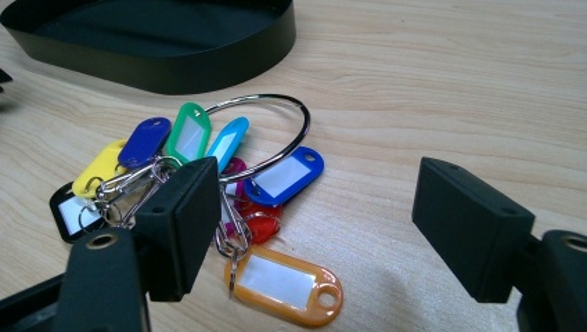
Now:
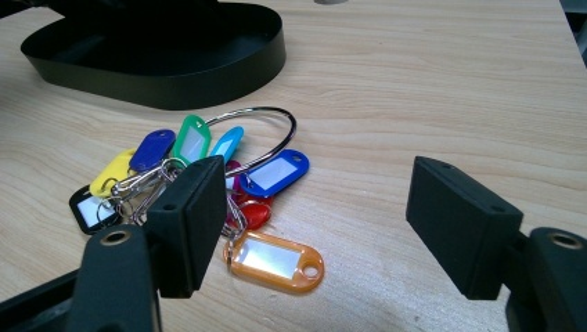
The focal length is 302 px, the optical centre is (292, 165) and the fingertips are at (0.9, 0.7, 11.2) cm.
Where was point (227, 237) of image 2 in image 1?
[229, 256]
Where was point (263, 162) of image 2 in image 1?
[272, 164]
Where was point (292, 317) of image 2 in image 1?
out of view
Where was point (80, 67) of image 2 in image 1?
[67, 42]
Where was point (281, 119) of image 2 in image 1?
[291, 109]
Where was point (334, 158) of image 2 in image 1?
[352, 158]
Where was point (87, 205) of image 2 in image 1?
[70, 207]
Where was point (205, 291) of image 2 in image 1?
[203, 319]
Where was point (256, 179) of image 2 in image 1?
[263, 183]
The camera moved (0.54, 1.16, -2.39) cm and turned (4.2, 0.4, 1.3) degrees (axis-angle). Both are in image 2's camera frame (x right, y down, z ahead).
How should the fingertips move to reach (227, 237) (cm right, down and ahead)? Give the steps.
In image 1: (229, 256)
Lens distortion: small
Corrected for the turn = (229, 256) rotated by (-4.2, -0.4, -1.3) degrees = (228, 282)
Disparity in y = 282 - 237 = 45 px
Pixels from centre = 282 - 165 = 117 px
Depth = (focal length * move down - pixels from centre * move ahead) / disparity = (302 * 1.16 - 117 * (-2.39)) / 45 = (350.32 - (-279.63)) / 45 = 629.95 / 45 = 14.0 cm
Right of the camera = (x - centre x) * depth / focal length = (227 - 292) * 14.0 / 302 = -3.0 cm
Down from the camera = (y - centre y) * depth / focal length = (237 - 165) * 14.0 / 302 = 3.3 cm
Offset = (right, down, depth) - fingertips = (-3.0, 3.3, 14.0) - (0.9, 0.7, 11.2) = (-3.9, 2.6, 2.8) cm
Between the fingers? no
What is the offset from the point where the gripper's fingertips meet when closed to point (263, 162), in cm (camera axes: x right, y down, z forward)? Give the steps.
In image 1: (272, 164)
Lens distortion: small
Corrected for the turn = (272, 164) rotated by (-4.2, -0.4, -1.3) degrees = (270, 187)
Disparity in y = 187 - 162 = 25 px
Pixels from centre = 187 - 165 = 22 px
Depth = (focal length * move down - pixels from centre * move ahead) / disparity = (302 * 1.16 - 22 * (-2.39)) / 25 = (350.32 - (-52.58)) / 25 = 402.9 / 25 = 16.1 cm
Right of the camera = (x - centre x) * depth / focal length = (263 - 292) * 16.1 / 302 = -1.5 cm
Down from the camera = (y - centre y) * depth / focal length = (162 - 165) * 16.1 / 302 = -0.2 cm
Offset = (right, down, depth) - fingertips = (-1.5, -0.2, 16.1) - (0.9, 0.7, 11.2) = (-2.4, -0.9, 4.9) cm
Between the fingers? no
